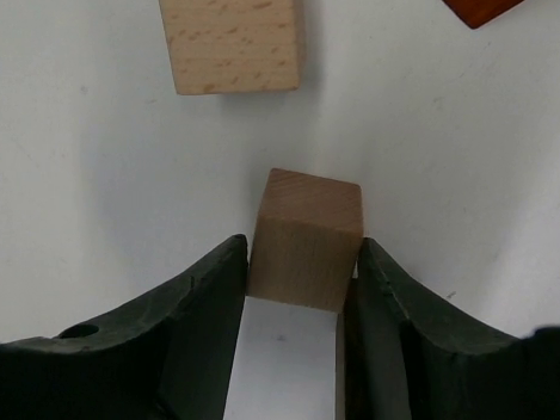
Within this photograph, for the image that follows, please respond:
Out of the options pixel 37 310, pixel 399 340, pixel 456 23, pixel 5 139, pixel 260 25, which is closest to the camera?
pixel 399 340

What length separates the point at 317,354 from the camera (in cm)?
19.5

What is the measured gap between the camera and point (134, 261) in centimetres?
18.0

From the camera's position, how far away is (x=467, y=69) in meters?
0.129

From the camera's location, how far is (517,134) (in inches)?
5.41

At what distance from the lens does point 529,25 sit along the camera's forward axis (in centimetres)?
12.1

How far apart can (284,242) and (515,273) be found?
0.294 feet

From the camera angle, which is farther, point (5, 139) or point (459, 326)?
point (5, 139)

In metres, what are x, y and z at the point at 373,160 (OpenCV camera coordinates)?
(0.030, -0.016, 0.148)

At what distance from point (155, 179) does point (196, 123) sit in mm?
26

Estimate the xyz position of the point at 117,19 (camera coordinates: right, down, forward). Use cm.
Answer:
(-4.6, -5.4, 13.4)

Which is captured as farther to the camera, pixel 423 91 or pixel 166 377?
pixel 423 91

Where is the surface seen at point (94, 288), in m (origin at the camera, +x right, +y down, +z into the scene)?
(-0.071, 0.030, 0.188)

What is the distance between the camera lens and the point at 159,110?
147mm

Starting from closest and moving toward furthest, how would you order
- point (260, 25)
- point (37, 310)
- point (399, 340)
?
point (399, 340) < point (260, 25) < point (37, 310)

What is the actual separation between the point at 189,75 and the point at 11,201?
0.099m

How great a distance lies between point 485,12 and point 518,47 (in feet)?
0.053

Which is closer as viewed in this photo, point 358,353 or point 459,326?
point 459,326

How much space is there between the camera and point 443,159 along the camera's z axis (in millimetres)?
144

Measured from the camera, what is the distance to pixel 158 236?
172 millimetres

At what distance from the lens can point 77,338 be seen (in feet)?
0.241

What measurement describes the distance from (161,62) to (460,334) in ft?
0.364
